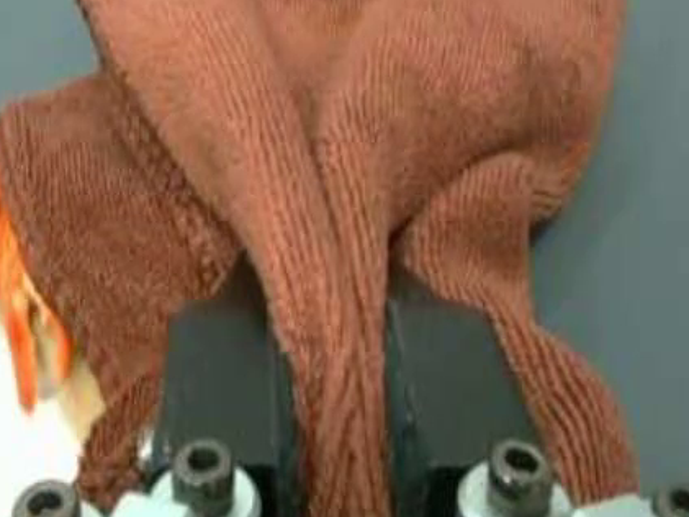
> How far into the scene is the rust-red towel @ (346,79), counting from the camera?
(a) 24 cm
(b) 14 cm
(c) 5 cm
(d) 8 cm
b
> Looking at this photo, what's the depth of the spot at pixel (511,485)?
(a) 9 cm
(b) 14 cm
a
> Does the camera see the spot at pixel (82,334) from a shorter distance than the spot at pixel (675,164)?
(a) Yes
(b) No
a
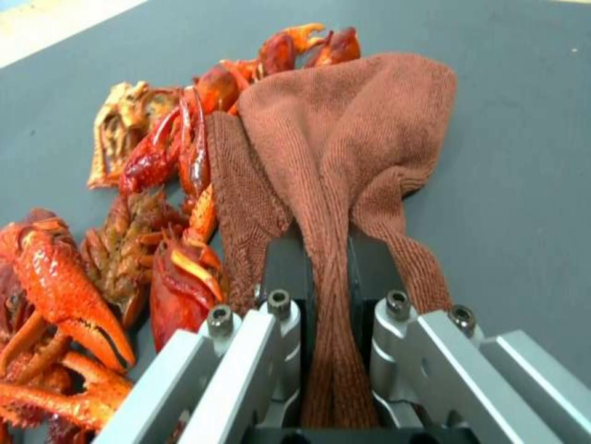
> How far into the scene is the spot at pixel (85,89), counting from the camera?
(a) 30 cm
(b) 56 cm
a
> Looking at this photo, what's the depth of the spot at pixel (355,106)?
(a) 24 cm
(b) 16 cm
b
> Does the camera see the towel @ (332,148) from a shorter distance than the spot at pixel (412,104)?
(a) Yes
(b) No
a
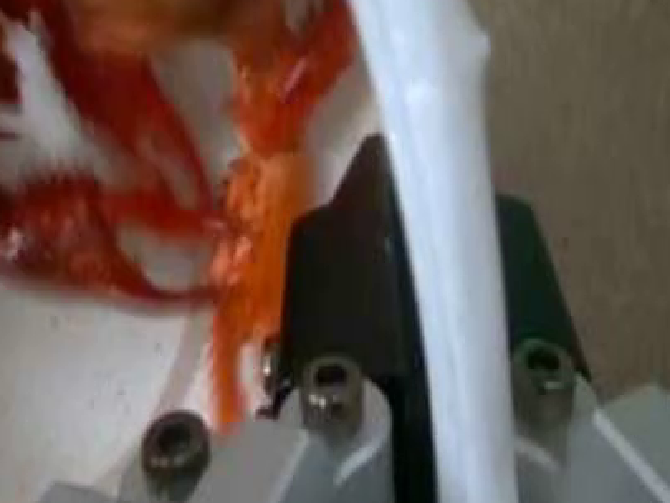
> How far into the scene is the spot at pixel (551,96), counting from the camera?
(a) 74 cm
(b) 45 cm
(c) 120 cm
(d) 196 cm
a
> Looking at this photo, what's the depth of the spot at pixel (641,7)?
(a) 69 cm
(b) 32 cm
a
